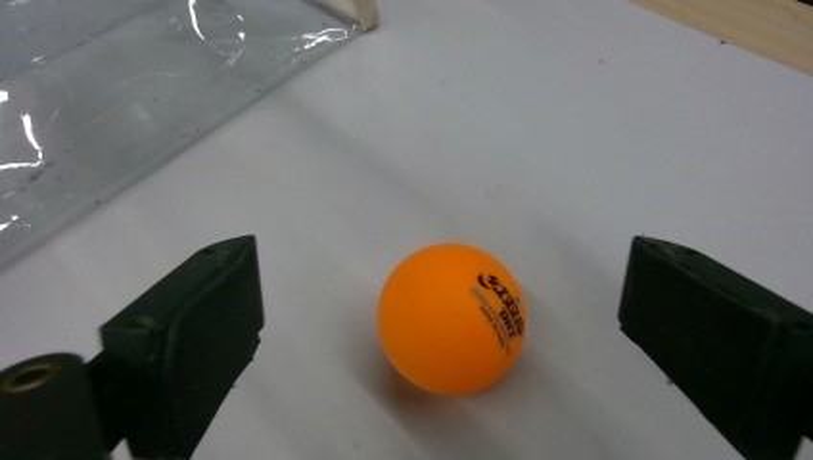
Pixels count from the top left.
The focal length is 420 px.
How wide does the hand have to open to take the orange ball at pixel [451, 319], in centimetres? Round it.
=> 4
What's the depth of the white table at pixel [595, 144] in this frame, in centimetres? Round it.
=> 17
